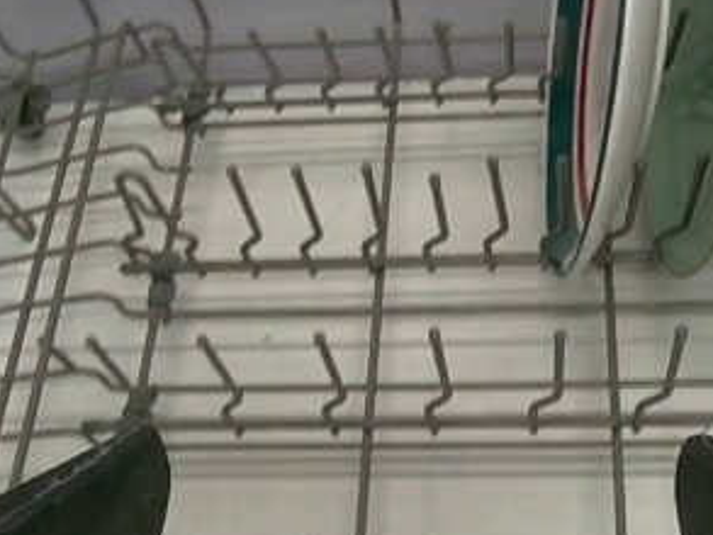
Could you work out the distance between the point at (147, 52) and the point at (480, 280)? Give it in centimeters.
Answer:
They're about 23.7 cm apart.
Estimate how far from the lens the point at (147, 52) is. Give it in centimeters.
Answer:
Somewhere near 56.6 cm.
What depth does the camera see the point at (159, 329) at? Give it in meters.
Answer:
Around 0.487 m.
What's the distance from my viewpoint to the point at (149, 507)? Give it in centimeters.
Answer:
It's about 14.5 cm away.
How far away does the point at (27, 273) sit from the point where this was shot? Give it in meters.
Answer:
That's 0.537 m.
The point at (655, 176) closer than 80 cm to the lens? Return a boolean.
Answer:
True
